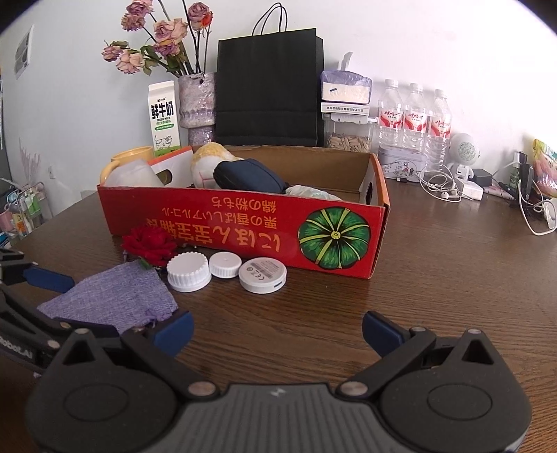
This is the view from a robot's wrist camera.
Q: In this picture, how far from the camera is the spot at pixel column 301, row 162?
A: 40.2 centimetres
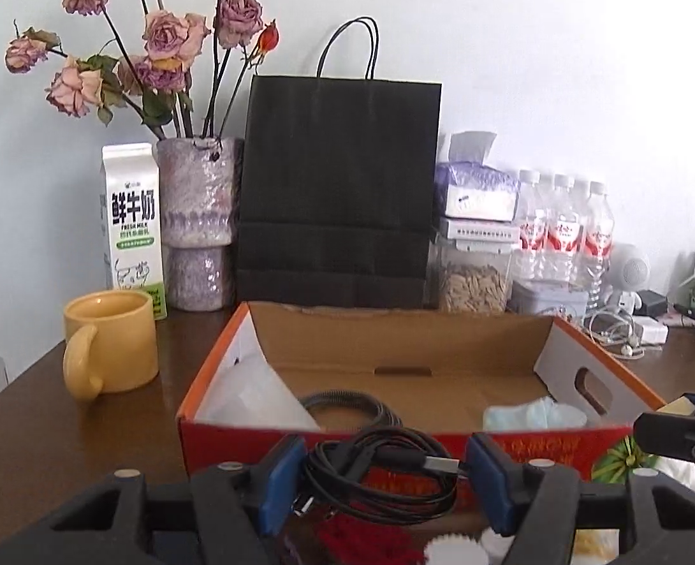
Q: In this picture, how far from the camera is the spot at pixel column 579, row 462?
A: 26.0 centimetres
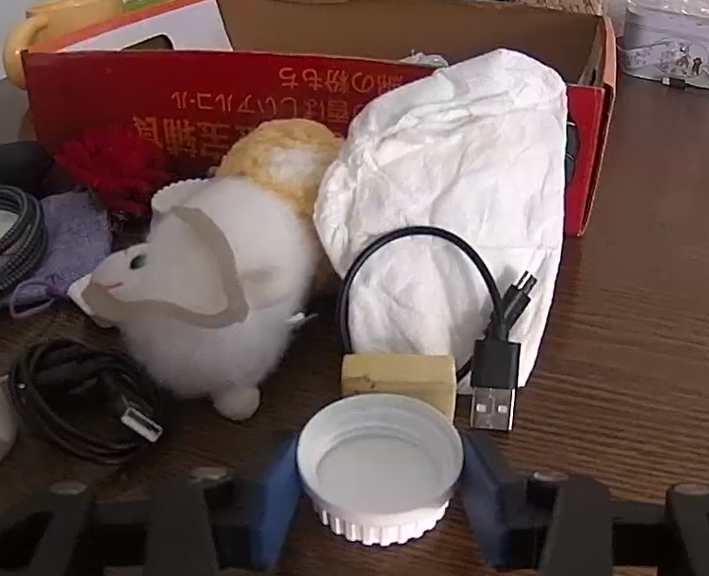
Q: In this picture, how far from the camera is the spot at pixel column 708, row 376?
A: 20.2 centimetres
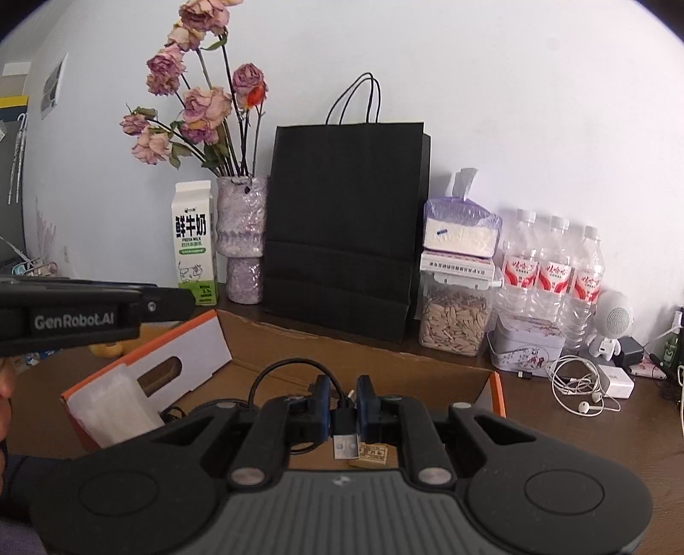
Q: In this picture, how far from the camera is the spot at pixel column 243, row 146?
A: 45.5 centimetres
